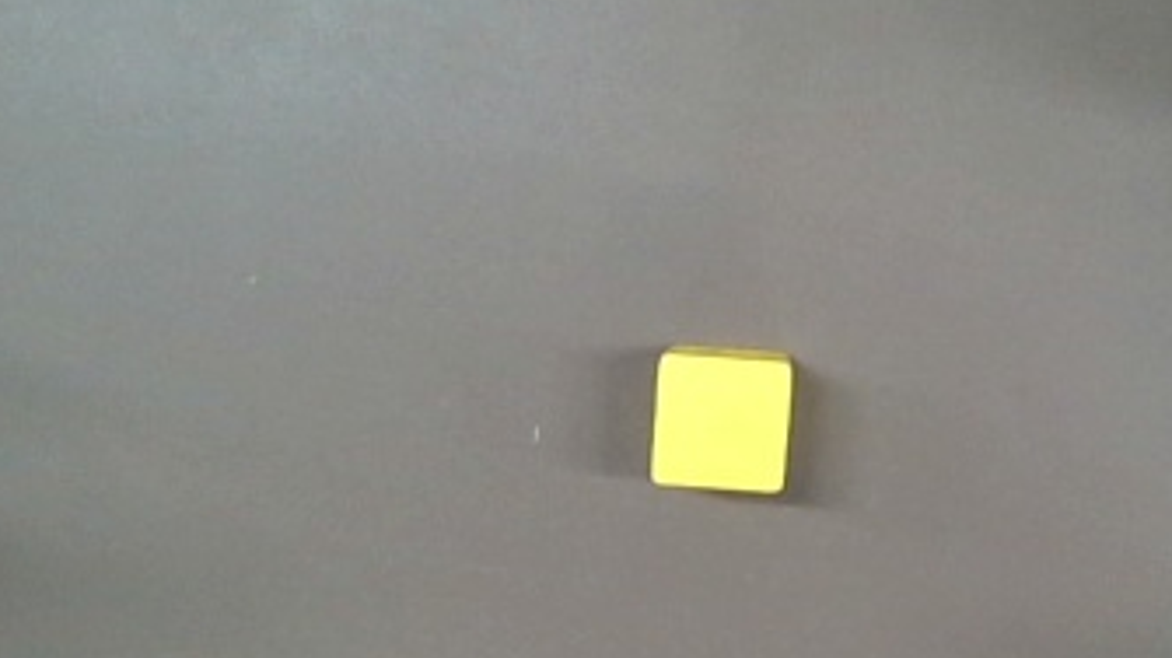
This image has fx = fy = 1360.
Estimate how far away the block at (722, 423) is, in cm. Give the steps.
Real size ≈ 5.1 cm
Endpoints: (717, 487), (728, 351)
Size in pixels = √((728 - 717)² + (487 - 351)²) = 136 px
Distance from the camera = focal length × real size / size in pixels = 1360 × 5.1 / 136 = 51.0 cm
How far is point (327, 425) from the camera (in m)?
0.56
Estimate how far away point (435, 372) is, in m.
0.55
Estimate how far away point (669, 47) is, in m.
0.53
